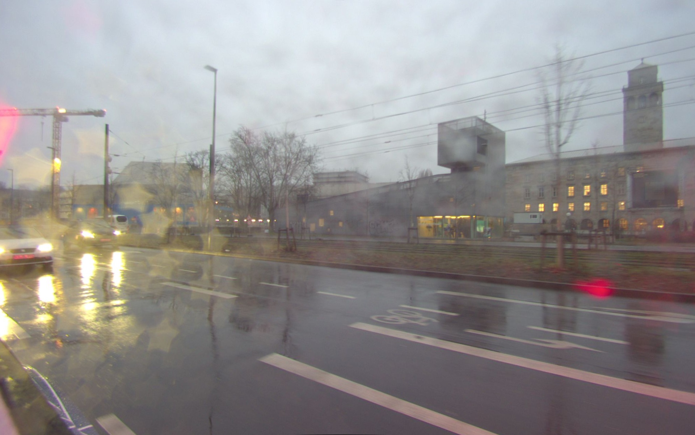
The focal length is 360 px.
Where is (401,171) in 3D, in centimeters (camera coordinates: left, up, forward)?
(-398, 292, 2430)

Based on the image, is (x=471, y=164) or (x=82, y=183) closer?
(x=82, y=183)

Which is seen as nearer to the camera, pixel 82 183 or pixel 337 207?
pixel 82 183

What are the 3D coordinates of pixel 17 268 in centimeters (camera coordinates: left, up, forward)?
(1054, -164, 1174)

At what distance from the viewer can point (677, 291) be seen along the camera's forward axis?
6.60m

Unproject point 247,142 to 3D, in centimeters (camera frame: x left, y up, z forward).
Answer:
(1668, 1263, 6367)

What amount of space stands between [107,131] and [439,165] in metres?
34.3

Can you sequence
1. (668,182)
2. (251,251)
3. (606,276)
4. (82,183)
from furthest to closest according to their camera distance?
(668,182) > (82,183) > (251,251) > (606,276)

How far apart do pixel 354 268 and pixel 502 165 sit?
41546 millimetres

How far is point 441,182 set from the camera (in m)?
42.9

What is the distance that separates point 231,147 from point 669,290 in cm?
6304

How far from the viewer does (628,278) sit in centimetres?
786

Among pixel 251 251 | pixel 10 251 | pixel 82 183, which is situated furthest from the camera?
pixel 82 183

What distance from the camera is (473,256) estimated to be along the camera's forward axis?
43.5ft

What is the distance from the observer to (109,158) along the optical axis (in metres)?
31.5

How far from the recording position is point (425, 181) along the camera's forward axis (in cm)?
4428

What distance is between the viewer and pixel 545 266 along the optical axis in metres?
9.99

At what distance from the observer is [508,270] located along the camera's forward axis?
943cm

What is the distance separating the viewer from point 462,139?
41.3 metres

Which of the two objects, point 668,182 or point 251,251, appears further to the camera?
point 668,182

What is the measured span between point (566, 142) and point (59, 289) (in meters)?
12.6

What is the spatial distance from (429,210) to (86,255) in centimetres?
3530

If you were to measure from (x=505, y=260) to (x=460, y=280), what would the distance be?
4.13m
